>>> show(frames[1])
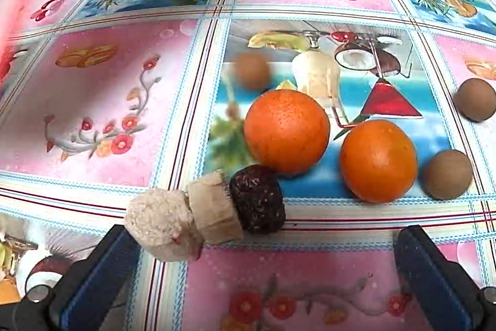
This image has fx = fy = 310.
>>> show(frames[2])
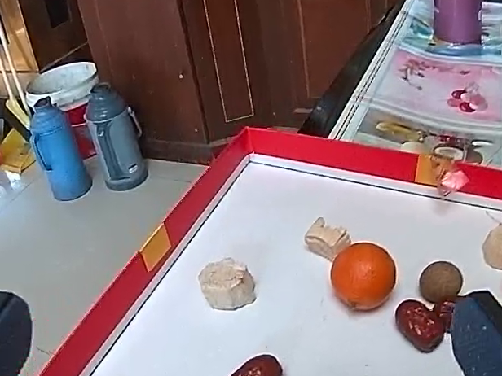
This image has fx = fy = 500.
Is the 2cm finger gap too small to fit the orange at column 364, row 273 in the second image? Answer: Yes
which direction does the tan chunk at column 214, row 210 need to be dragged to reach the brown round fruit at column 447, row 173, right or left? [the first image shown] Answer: Right
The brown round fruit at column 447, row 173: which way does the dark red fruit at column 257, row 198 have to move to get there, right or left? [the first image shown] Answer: Right
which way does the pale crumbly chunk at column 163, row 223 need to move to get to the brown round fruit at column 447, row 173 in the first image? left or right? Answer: Right
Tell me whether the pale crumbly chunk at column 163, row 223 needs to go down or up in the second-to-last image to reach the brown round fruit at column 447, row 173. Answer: Up
